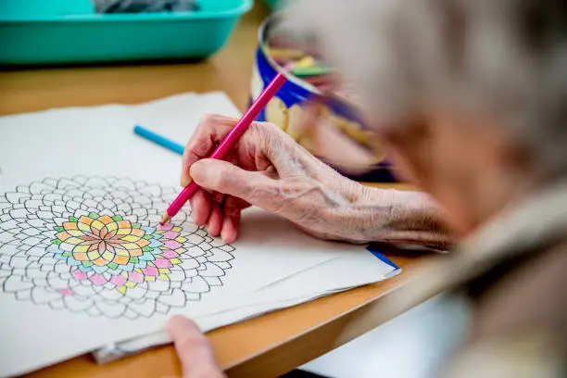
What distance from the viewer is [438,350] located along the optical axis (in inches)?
14.9

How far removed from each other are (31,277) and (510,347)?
0.40m

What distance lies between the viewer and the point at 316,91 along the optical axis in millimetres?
672

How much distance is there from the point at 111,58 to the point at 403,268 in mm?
557

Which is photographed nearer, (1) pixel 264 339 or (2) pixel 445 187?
(2) pixel 445 187

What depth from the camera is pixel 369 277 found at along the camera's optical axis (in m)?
0.57

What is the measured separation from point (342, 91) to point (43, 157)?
378 mm

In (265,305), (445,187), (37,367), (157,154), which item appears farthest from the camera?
(157,154)

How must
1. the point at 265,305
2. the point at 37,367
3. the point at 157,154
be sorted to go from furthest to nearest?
the point at 157,154, the point at 265,305, the point at 37,367

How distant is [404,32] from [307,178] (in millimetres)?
309

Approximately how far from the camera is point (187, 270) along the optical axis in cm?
55

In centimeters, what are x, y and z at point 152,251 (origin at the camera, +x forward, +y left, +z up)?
(56, 13, -6)

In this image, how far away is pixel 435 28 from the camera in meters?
0.30

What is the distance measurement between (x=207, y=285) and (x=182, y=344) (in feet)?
0.26

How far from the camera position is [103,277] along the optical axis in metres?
0.52

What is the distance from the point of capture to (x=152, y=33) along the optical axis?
87 cm

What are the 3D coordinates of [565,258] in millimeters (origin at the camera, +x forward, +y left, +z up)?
(294, -143, -35)

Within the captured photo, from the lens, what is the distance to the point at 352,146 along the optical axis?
0.70 m

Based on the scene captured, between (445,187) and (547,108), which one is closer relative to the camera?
(547,108)

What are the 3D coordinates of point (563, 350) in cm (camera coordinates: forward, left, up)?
(28, -14, -8)

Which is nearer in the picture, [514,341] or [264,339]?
[514,341]

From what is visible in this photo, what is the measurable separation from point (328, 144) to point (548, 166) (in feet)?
1.36

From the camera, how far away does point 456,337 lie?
0.34 meters
